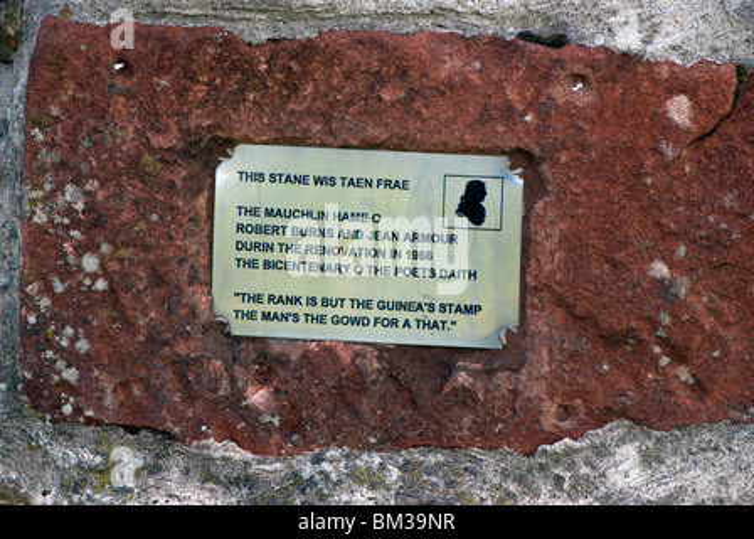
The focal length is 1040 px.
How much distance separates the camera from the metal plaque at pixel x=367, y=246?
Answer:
51.4 centimetres.
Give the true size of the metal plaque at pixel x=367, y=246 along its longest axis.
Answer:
15.0 centimetres.
